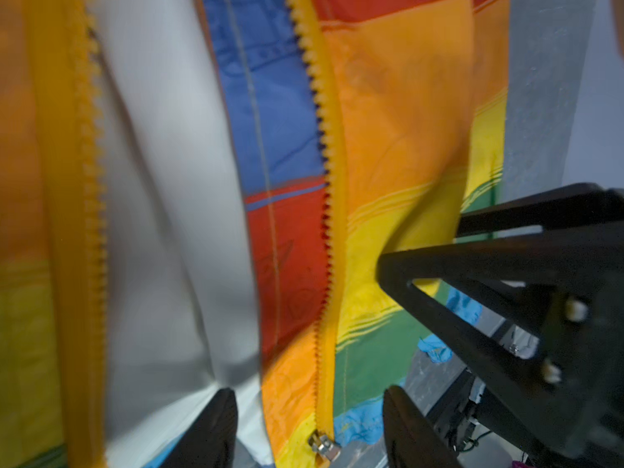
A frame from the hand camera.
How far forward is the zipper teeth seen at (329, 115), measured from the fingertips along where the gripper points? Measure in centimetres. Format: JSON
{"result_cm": 2.7}
